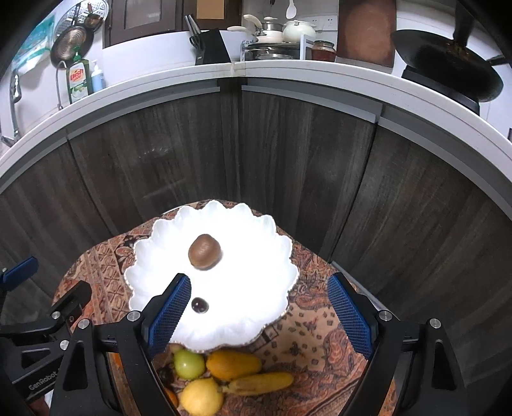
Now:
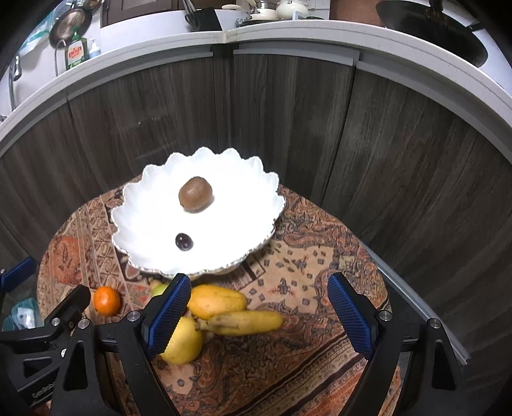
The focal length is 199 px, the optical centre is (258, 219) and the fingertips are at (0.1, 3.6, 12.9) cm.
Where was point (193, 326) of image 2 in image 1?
[215, 389]
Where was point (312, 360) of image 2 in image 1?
[317, 408]
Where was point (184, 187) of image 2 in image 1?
[194, 245]
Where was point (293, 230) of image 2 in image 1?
[305, 292]
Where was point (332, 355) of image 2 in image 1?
[335, 405]
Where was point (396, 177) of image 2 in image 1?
[407, 241]
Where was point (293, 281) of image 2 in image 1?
[304, 344]
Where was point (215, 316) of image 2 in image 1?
[235, 381]
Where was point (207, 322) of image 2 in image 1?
[228, 386]
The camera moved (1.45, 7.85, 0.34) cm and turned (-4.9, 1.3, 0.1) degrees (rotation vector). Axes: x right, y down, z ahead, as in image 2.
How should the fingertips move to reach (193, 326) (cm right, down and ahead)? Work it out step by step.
Same point in image 1: (215, 389)
Lens distortion: too large to triangulate
Estimated depth ≈ 18.9 cm
Right of the camera ≈ -7.3 cm
Down from the camera ≈ 11.8 cm
Offset = (right, down, depth) − fingertips = (-7.3, 11.8, 18.9) − (0.1, 3.6, 12.9) = (-7.4, 8.2, 6.0) cm
Between the fingers? no
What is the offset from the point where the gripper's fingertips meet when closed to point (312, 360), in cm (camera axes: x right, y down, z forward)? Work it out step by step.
Same point in image 1: (317, 408)
Lens distortion: too large to triangulate
Estimated depth ≈ 19.2 cm
Right of the camera ≈ 6.6 cm
Down from the camera ≈ 17.2 cm
Offset = (right, down, depth) − fingertips = (6.6, 17.2, 19.2) − (0.1, 3.6, 12.9) = (6.5, 13.6, 6.3) cm
Between the fingers? no
